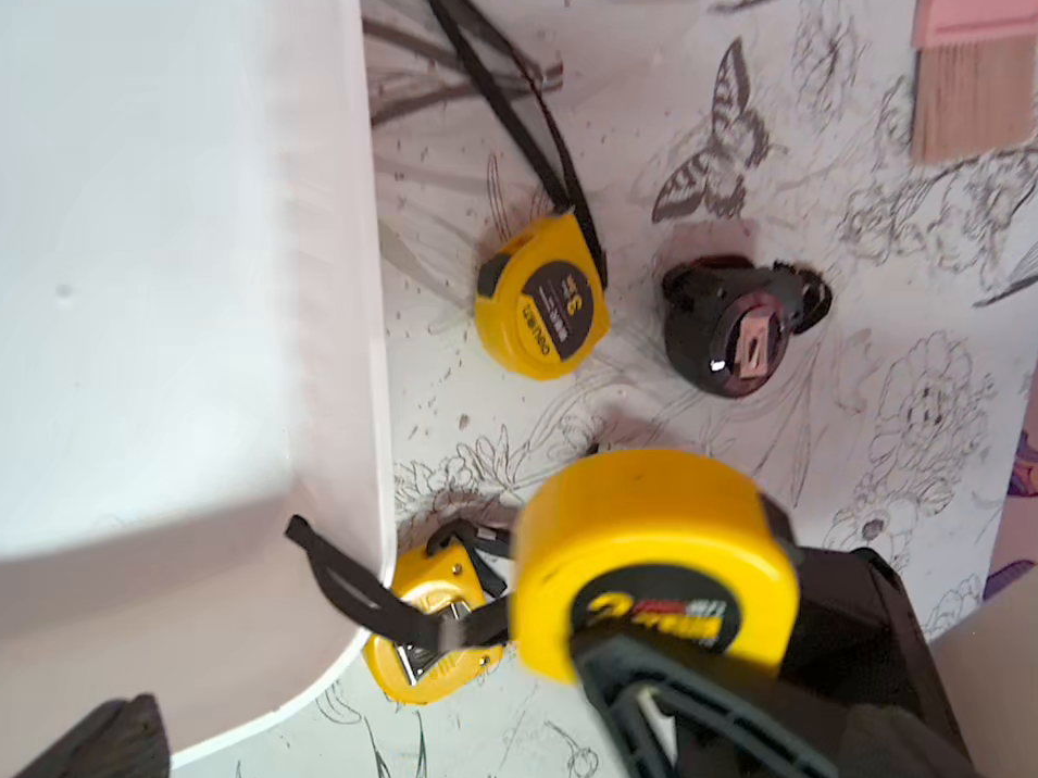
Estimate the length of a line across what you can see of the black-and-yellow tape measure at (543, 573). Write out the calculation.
Physical size ≈ 4.0 cm
Opposite edges: (539, 489), (550, 677)
Apparent size = √((550 − 539)² + (677 − 489)²) = 188 px
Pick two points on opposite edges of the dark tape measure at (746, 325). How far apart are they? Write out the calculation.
Physical size ≈ 6.0 cm
Opposite edges: (746, 259), (746, 394)
Apparent size = 394 − 259 = 135 px
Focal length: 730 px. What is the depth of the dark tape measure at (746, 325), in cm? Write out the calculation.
Distance = focal length × physical size / apparent size = 730 × 6.0 / 135 = 32.4 cm
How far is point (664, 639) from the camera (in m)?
0.148
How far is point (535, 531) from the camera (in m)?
0.149
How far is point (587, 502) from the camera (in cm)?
14.3
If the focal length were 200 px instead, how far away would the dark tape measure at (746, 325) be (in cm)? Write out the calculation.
Distance = focal length × physical size / apparent size = 200 × 6.0 / 135 = 8.9 cm
